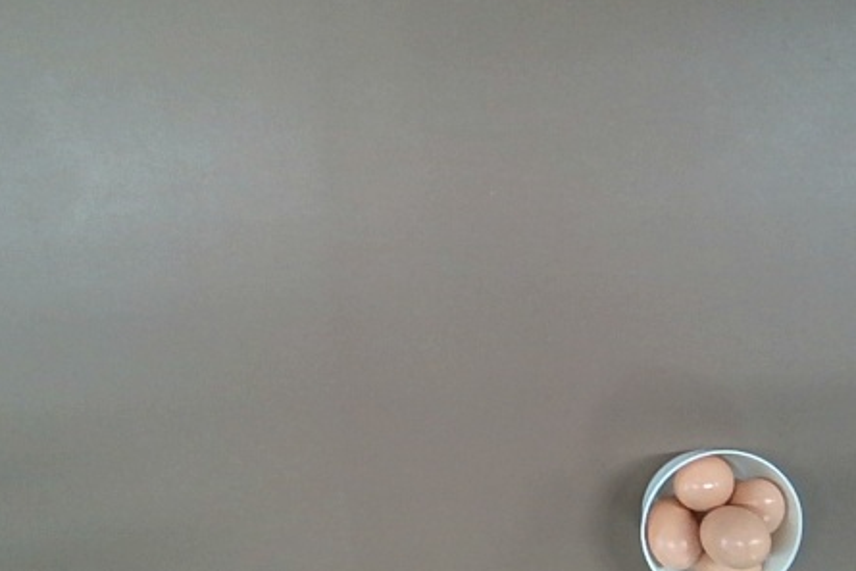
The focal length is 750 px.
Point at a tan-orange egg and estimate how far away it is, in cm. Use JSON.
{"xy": [706, 481], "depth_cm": 53.7}
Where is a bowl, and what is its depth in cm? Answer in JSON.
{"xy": [749, 464], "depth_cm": 55.7}
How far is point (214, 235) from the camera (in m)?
0.560
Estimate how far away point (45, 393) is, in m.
0.575
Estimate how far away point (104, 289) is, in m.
0.565
